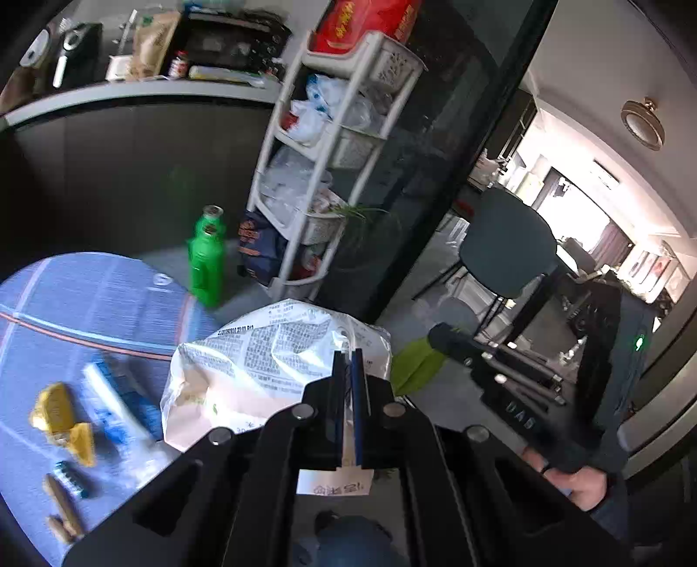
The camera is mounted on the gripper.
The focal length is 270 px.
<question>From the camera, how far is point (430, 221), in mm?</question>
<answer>758 mm</answer>
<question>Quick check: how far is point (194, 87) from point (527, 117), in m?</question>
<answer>4.488 m</answer>
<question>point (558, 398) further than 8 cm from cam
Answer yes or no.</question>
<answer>yes</answer>
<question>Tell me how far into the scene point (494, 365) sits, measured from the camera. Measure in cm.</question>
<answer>15.1 cm</answer>
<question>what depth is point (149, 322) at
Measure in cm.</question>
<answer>27.0 cm</answer>
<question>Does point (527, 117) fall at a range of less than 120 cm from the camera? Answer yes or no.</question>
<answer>no</answer>
